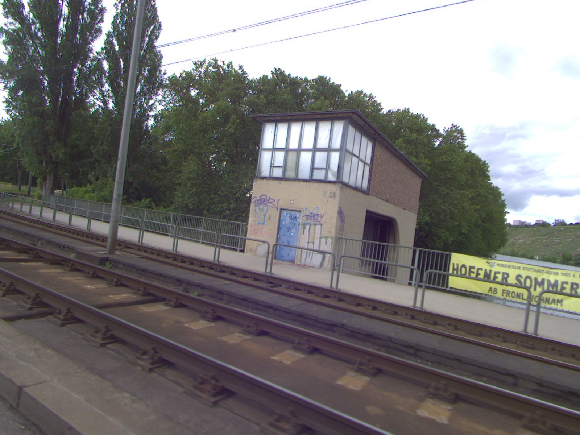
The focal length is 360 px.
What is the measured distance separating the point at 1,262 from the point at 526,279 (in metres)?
11.9

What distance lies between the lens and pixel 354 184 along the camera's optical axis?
1414 cm

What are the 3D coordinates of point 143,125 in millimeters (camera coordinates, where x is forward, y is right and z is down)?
(36789, -14874, -8915)

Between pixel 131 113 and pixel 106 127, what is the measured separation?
31100 millimetres

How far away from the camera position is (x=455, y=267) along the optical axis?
34.4 ft

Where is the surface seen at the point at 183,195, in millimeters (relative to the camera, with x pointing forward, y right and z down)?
(36326, -10759, -2144)

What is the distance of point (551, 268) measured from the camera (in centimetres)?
936

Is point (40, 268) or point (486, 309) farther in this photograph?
point (486, 309)

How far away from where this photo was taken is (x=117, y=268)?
7.30m

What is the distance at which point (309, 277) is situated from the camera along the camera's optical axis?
34.9 feet

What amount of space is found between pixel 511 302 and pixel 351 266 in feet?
19.2

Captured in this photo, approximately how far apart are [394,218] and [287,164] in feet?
24.9

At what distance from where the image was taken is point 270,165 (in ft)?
47.7

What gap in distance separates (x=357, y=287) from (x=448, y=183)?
166 ft

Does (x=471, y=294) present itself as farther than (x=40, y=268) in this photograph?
Yes

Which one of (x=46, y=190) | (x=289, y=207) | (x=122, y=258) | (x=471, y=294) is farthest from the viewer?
(x=46, y=190)

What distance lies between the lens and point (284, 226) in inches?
551

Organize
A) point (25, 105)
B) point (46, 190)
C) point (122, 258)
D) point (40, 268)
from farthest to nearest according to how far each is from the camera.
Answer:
point (46, 190) → point (25, 105) → point (122, 258) → point (40, 268)

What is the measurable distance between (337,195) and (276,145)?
3.46 meters

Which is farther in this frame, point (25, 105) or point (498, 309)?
point (25, 105)

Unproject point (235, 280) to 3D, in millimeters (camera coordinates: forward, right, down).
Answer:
(8362, -1280, 1417)

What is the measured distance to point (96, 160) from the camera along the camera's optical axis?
37.4m

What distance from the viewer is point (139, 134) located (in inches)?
1484
